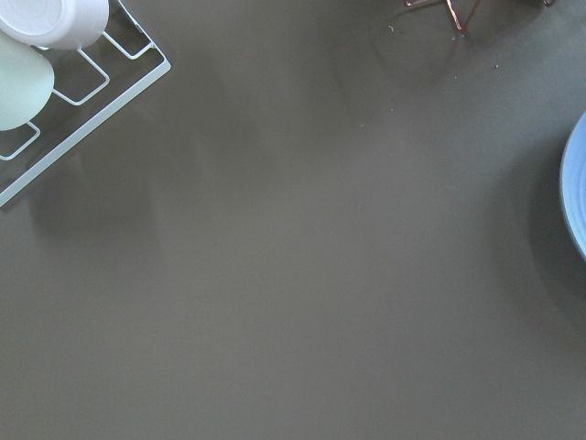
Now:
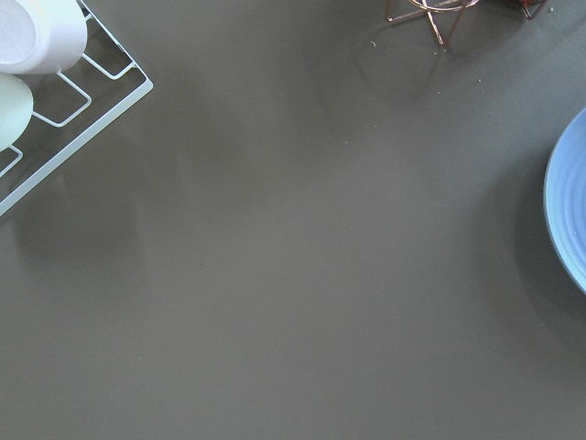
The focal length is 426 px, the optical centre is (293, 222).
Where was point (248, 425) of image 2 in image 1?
[260, 403]
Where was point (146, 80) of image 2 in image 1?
[164, 60]
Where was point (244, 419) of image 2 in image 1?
[256, 397]
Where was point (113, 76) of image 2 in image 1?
[132, 56]
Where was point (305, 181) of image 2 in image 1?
[320, 164]
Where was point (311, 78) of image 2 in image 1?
[328, 61]
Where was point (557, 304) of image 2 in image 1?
[570, 290]
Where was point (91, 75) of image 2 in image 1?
[110, 54]
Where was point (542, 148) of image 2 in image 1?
[558, 135]
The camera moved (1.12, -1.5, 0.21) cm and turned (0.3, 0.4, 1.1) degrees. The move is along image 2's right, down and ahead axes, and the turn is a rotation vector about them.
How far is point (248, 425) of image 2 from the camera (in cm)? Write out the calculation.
Match in image 1: (260, 403)
Lens distortion: small
Corrected for the turn = (260, 403) rotated by (-0.3, -0.4, -1.1) degrees = (260, 406)
Disparity in y = 406 - 425 = -19 px
Pixels from centre = 406 - 222 = 184 px
Depth = (focal length · move down - pixels from centre · move ahead) / disparity = (426 · (-1.5) - 184 · 0.21) / (-19) = (-639 - 38.64) / (-19) = -677.64 / (-19) = 35.7 cm
